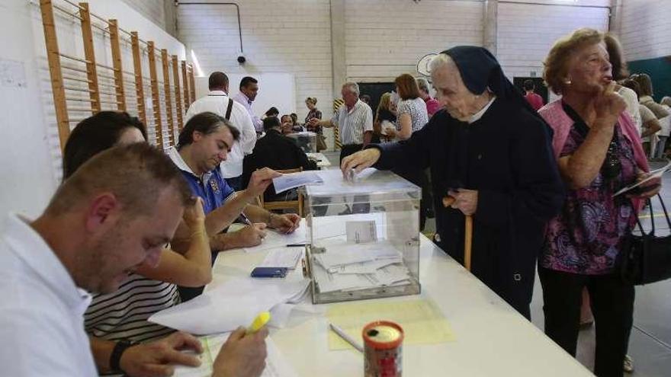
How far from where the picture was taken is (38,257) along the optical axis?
0.59m

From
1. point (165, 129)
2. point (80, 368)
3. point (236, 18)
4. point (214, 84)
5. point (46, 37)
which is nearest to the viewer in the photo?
point (80, 368)

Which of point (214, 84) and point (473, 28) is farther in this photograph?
point (473, 28)

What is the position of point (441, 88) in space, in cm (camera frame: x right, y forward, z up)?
(34, 135, 32)

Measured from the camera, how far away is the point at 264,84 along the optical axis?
8070 mm

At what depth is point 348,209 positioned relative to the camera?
1336 millimetres

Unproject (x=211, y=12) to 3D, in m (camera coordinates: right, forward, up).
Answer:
(-2.34, 7.93, 3.33)

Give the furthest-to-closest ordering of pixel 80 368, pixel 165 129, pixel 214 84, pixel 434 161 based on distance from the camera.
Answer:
pixel 165 129, pixel 214 84, pixel 434 161, pixel 80 368

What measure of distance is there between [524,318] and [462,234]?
17.3 inches

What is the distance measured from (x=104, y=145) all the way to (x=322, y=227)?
735 mm

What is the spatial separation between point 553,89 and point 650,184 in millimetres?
460

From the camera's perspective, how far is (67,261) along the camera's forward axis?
64cm

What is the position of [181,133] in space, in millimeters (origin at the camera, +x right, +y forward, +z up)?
(-723, 1974, 258)

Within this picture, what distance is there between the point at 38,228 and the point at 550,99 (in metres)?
10.0

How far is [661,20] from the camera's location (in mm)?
8141

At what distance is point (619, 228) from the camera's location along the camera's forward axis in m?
1.44

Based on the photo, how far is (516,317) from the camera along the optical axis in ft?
3.60

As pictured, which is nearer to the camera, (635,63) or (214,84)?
(214,84)

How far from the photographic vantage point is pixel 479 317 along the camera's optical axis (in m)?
1.10

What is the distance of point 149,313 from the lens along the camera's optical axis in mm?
1195

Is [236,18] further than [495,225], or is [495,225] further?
[236,18]

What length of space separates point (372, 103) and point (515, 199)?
7562 millimetres

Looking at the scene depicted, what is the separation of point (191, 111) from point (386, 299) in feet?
10.4
